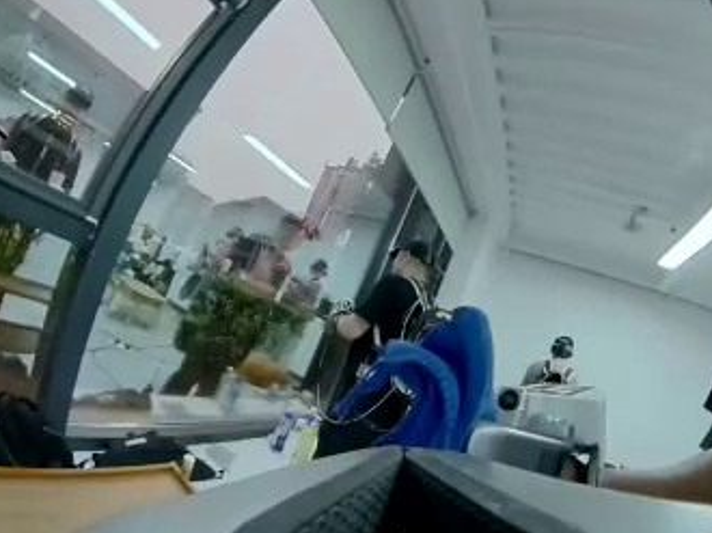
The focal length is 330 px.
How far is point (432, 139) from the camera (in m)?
2.009
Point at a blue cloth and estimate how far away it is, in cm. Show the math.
Position in the image: (447, 372)
Opposite edges: (387, 346), (480, 422)
Span in the image = sqrt((480 - 387)^2 + (422 - 346)^2) = 120 px
Actual span ≈ 5.6 cm
Depth = focal length * actual span / span in the image = 330 * 5.6 / 120 = 15.4 cm
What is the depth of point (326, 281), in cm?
187.9
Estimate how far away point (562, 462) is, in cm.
16.4
